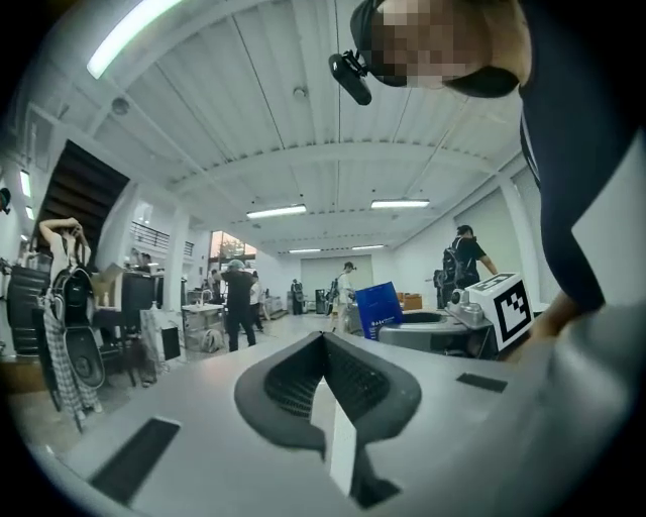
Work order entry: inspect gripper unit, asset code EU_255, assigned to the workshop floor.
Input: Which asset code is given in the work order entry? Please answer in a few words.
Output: Asset code EU_255
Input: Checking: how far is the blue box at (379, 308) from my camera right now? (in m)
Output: 0.19 meters
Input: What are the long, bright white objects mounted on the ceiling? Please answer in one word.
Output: Lights
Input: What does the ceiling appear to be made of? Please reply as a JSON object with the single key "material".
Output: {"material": "metal"}
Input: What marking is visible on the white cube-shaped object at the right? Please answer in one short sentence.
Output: It bears a black and white square marker pattern.
